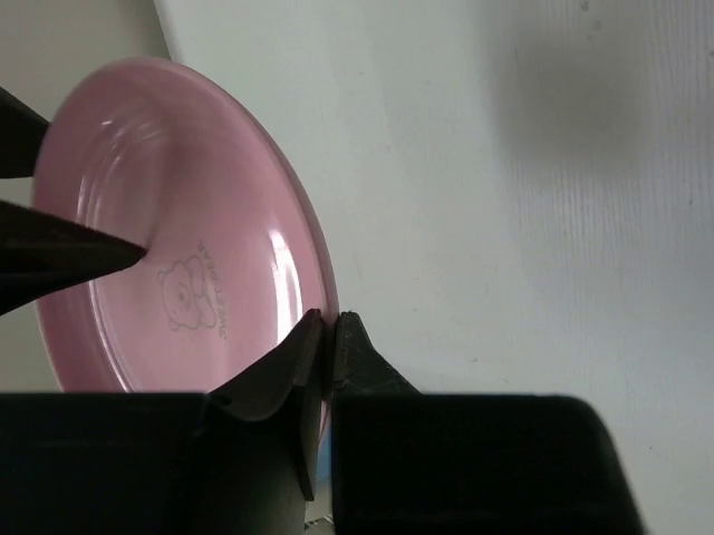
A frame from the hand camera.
Input: Which is the far one, the surface at (121,56) or the surface at (34,227)? Use a full sentence.
Output: Between the surface at (121,56) and the surface at (34,227), the object deeper in the scene is the surface at (121,56).
Input: Which is the far one, the surface at (657,324) or the surface at (452,352)? Use a full sentence.
Output: Between the surface at (657,324) and the surface at (452,352), the object deeper in the scene is the surface at (452,352).
Input: Which is the far one, the surface at (117,45) or the surface at (460,200)? Use a full sentence.
Output: Between the surface at (117,45) and the surface at (460,200), the object deeper in the scene is the surface at (117,45).
Input: What's the length of the vector from the surface at (121,56) to the surface at (657,324)? Use a full sentence.
Output: From the surface at (121,56) to the surface at (657,324) it is 75.7 cm.
Input: Does the surface at (683,168) lie beyond 16 cm of the camera?
Output: Yes
